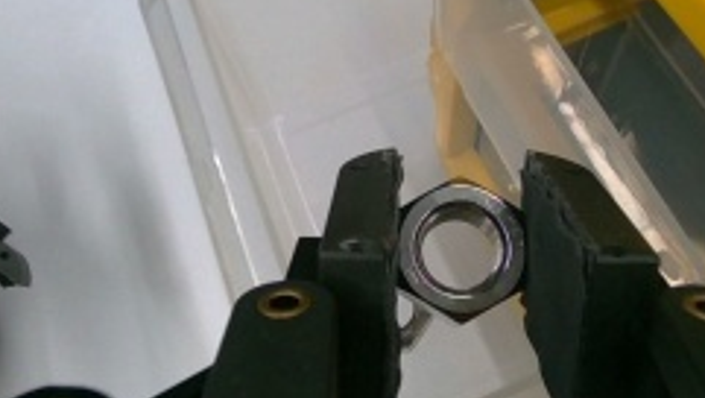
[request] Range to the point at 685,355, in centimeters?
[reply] 6.1cm
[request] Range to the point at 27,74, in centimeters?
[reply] 37.8cm
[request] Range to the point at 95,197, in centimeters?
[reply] 34.6cm
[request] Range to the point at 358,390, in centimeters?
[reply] 7.9cm
